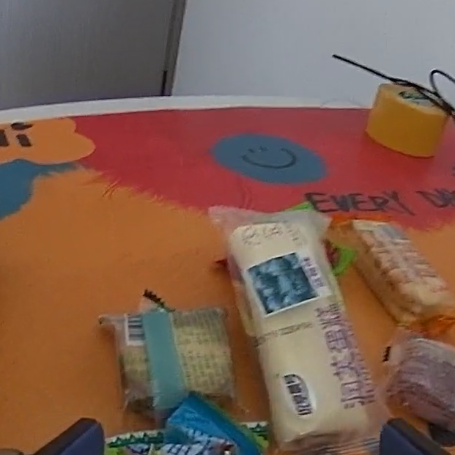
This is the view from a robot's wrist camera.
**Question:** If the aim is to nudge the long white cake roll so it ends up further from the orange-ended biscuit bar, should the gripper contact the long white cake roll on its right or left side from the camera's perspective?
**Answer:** right

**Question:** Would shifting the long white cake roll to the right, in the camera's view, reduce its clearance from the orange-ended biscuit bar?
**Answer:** yes

